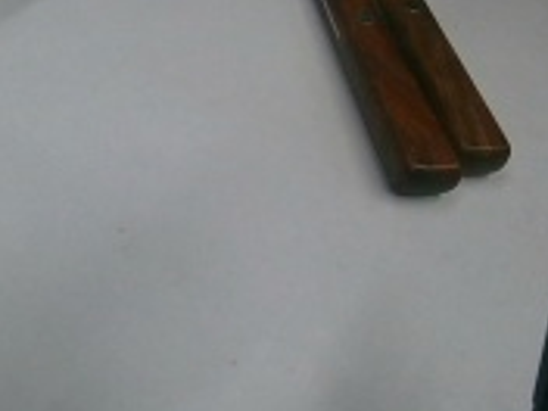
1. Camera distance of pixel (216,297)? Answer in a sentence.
The distance from the camera to pixel (216,297) is 5.6 inches.
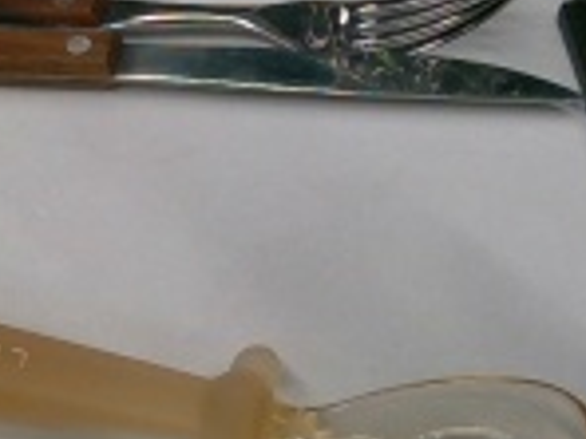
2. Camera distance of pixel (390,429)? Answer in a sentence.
The distance from the camera to pixel (390,429) is 6.2 inches.
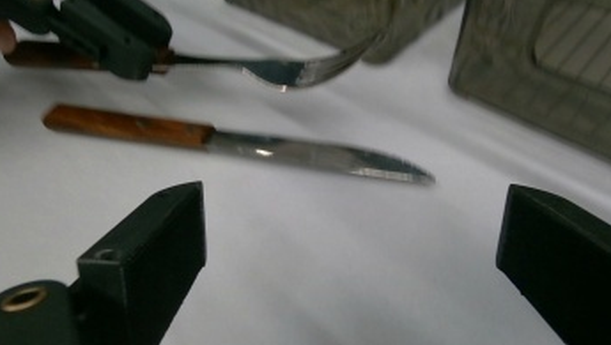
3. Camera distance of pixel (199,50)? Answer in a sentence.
The distance from the camera to pixel (199,50) is 9.9 inches.
